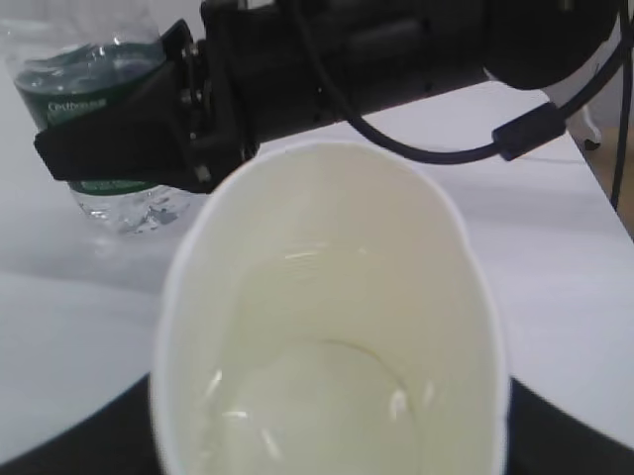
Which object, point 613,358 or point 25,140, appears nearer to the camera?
point 613,358

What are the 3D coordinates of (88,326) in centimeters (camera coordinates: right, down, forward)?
(-11.1, 5.1, 23.9)

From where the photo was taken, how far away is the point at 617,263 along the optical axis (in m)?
0.292

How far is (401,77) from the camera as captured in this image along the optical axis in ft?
0.669

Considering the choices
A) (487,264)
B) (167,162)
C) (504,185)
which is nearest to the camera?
(167,162)

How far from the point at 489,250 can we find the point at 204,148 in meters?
0.189

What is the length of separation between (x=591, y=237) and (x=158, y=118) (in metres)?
0.271

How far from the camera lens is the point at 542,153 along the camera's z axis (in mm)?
398

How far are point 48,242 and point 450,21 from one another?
24.7 centimetres

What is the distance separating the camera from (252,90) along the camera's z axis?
20.1 cm

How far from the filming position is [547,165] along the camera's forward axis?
0.383 metres

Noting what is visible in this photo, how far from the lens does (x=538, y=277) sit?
0.917ft

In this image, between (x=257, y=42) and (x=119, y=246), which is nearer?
(x=257, y=42)

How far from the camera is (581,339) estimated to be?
9.58 inches

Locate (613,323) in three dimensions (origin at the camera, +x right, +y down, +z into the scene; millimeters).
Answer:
(153, 52, 253)

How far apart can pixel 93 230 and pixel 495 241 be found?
0.811 feet

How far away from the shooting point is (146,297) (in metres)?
0.256

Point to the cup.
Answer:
[327, 328]
